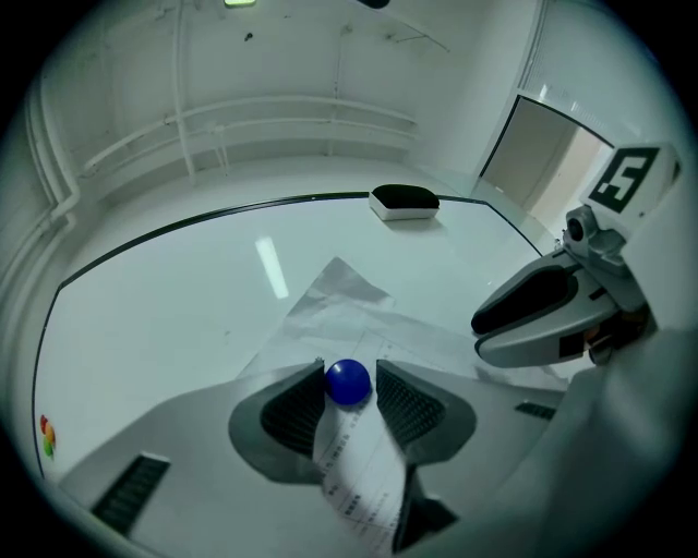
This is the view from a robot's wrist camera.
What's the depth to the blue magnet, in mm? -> 93
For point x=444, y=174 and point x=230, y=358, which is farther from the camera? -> point x=444, y=174
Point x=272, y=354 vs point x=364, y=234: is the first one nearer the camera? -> Yes
